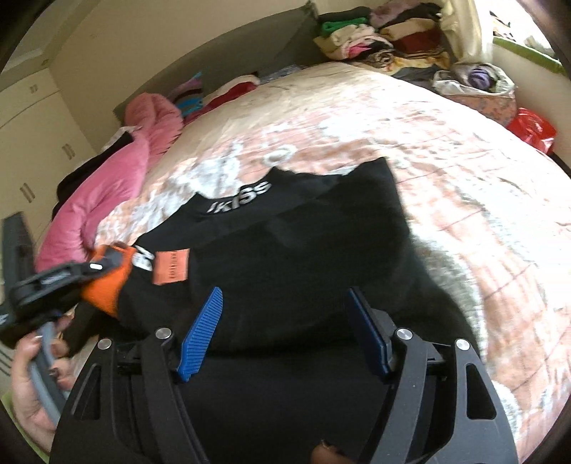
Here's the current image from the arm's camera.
**The spot at pixel <289, 228> is how far from the camera? Measure in mm. Just the number.**
212

**Along the viewing direction, how far away is the bed @ <446, 171>? Measure in mm. Just the number.**
190

**between the spot at pixel <422, 186> and the spot at pixel <190, 168> which is further from camera**
spot at pixel <190, 168>

**Check whether the distance from the camera to the spot at pixel <322, 344> exceeds 99 mm. Return a boolean.**
True

**How far does the camera sit from the spot at pixel <410, 167>? Measure in mm. Just the number.**
216

**Distance of the spot at pixel <190, 110> from the lens? Measure in mm. Just the number.**
1361

**What distance is there between the bed @ <446, 171> and the spot at pixel <463, 308>? Measure in mm. Just the number.**
163

**How far is it from the spot at pixel <422, 186> over to the spot at pixel <410, 167>? Measure in mm. Just the number.**
37

